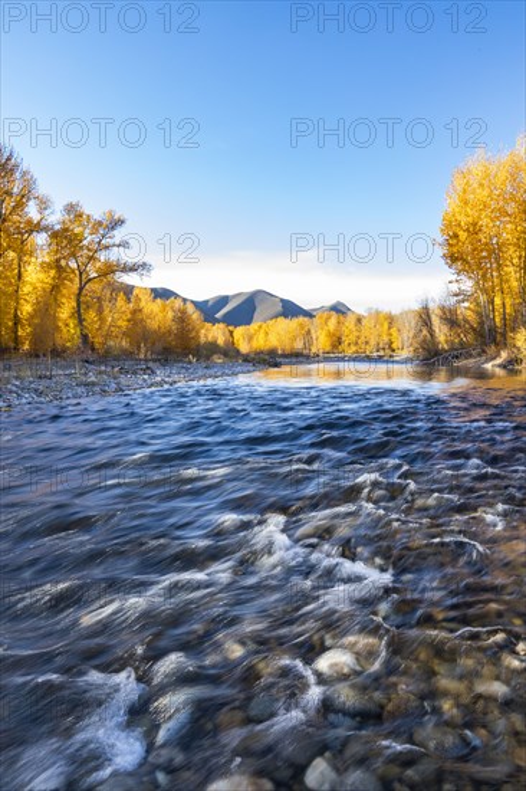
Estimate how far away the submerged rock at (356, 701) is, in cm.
211.5
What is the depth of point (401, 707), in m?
2.064
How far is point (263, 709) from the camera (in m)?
2.131
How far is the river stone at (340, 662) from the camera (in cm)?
237.7
